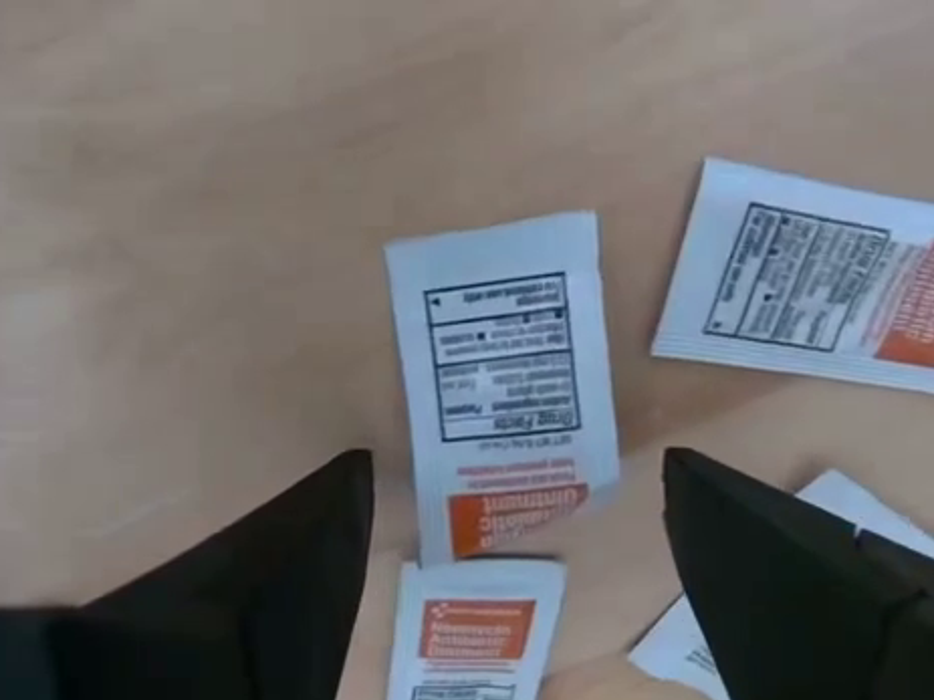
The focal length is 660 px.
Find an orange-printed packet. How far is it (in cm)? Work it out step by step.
Position in the image: (479, 608)
Endpoints: (396, 639), (549, 647)
Apparent span = √((549 - 396)² + (647 - 639)²) = 153 px
Real span ≈ 3.1 cm
Depth = focal length · real span / apparent span = 660 · 3.1 / 153 = 13.4 cm
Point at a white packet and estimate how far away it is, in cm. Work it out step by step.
Position in the image: (846, 283)
Endpoints: (836, 378), (874, 194)
Apparent span = √((874 - 836)² + (378 - 194)²) = 188 px
Real span ≈ 3.2 cm
Depth = focal length · real span / apparent span = 660 · 3.2 / 188 = 11.2 cm
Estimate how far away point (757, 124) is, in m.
0.095
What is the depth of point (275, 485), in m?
0.111
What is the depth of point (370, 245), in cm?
9.6
